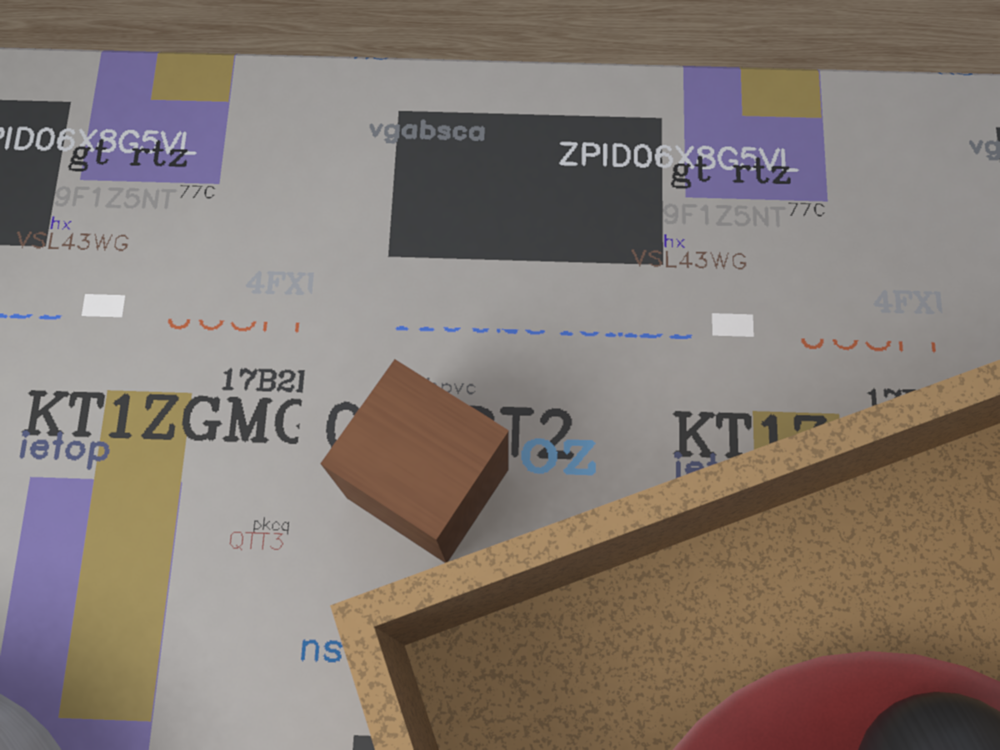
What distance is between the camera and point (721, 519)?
11.24 inches

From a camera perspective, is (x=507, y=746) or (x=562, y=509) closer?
(x=507, y=746)

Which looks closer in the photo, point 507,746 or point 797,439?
point 797,439

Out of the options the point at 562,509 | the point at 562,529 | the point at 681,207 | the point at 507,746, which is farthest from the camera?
the point at 681,207

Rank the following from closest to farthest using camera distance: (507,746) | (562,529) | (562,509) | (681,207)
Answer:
(562,529)
(507,746)
(562,509)
(681,207)

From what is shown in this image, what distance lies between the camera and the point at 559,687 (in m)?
0.295

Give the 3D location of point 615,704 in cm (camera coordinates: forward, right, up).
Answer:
(29.4, 3.1, -9.0)

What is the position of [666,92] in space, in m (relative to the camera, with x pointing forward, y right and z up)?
(0.353, 0.055, 0.093)

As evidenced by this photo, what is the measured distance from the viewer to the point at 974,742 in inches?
9.64

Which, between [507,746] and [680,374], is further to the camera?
[680,374]

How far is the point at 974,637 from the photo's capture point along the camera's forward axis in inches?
11.74

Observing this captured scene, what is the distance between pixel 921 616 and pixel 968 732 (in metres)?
0.056

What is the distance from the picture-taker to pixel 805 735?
280mm

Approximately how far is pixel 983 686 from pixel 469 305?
176 millimetres

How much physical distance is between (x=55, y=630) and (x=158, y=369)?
8.0 centimetres

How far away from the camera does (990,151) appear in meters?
0.346

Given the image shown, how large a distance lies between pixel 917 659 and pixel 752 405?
84 millimetres

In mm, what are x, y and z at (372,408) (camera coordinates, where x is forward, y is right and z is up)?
(274, -32, -9)

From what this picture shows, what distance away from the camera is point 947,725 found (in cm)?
24.9

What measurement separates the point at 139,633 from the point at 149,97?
0.565 ft

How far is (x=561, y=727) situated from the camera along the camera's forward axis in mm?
292

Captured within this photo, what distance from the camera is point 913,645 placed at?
0.977ft
